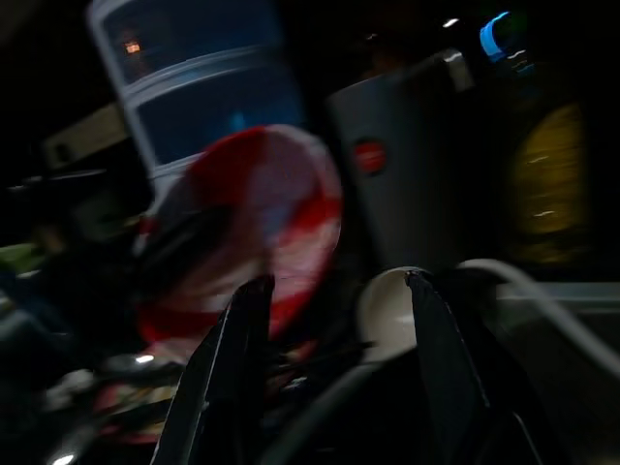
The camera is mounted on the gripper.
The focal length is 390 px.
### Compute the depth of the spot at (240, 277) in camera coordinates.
about 9.9 in

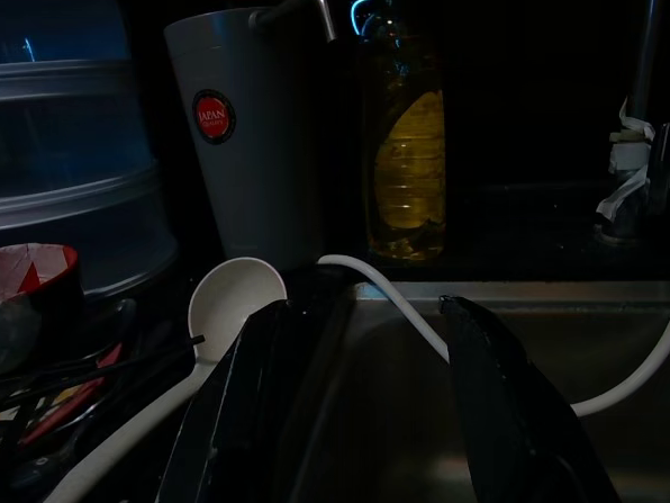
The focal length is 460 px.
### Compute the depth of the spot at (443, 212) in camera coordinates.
about 17.4 in

